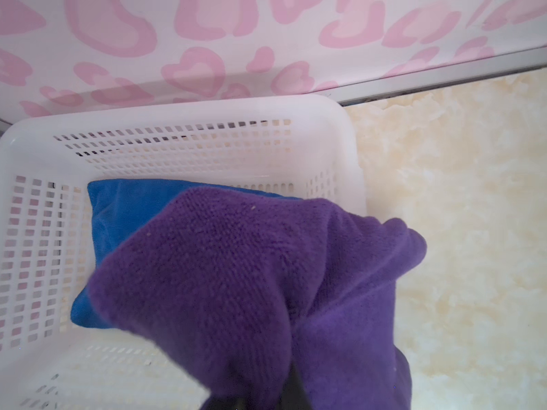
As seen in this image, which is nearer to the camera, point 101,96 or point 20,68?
point 20,68

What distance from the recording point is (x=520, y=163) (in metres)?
0.282

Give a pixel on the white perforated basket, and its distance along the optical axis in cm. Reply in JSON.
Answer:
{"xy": [186, 142], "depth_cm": 23.1}

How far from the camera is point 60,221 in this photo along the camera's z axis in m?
0.253

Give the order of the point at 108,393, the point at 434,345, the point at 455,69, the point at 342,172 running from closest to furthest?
the point at 342,172, the point at 108,393, the point at 434,345, the point at 455,69

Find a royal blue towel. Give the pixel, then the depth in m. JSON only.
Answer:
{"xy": [122, 213], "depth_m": 0.266}

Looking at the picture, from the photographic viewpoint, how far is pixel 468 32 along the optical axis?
10.93 inches

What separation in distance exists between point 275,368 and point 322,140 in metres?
0.184

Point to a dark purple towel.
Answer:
(239, 277)

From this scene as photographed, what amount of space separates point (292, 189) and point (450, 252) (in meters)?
0.189

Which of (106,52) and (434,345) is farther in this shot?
(434,345)

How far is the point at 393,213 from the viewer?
11.12 inches

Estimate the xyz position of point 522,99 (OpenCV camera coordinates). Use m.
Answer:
(0.290, -0.115, 0.292)

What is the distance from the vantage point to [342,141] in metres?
0.192

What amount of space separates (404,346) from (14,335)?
40.6 centimetres

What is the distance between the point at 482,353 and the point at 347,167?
24.5cm

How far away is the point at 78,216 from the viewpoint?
0.888ft

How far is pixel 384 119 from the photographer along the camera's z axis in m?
0.299

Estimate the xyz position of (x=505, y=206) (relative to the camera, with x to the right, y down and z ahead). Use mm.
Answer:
(257, 2, 276)

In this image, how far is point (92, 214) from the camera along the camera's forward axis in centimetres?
27.6
